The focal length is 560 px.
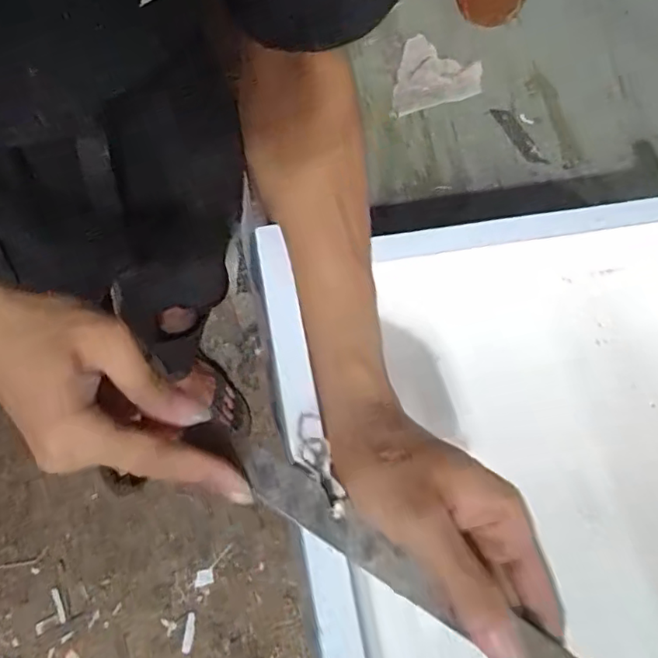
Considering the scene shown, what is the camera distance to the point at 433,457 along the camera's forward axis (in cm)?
27.1

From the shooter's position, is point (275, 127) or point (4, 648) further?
point (4, 648)

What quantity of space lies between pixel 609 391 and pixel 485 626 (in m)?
0.26

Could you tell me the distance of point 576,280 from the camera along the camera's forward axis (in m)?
0.47

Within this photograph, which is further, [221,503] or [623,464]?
[221,503]

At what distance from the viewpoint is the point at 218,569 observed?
45.22 inches

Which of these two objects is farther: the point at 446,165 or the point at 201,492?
the point at 201,492

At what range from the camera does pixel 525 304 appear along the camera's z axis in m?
0.49

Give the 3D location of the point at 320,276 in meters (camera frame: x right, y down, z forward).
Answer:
(-0.006, -0.029, 0.300)

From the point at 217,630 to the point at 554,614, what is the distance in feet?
3.29

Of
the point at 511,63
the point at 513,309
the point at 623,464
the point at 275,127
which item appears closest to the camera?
the point at 275,127

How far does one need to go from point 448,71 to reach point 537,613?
455mm

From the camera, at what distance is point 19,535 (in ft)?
3.61

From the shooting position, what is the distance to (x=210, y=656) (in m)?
1.10

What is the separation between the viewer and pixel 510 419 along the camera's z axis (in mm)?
481

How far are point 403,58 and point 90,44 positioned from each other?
341 millimetres

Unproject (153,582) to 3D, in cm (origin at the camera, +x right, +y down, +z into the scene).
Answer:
(-34.4, 47.9, 112.5)

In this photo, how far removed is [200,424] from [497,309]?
0.30m

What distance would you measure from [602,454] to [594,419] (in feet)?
0.08

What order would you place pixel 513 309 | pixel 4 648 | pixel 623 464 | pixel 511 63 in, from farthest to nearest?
pixel 4 648, pixel 511 63, pixel 513 309, pixel 623 464

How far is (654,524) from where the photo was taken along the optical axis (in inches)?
16.62

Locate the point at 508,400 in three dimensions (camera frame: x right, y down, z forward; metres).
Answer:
(0.140, 0.053, 0.484)

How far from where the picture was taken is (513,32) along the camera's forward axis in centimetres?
56.4
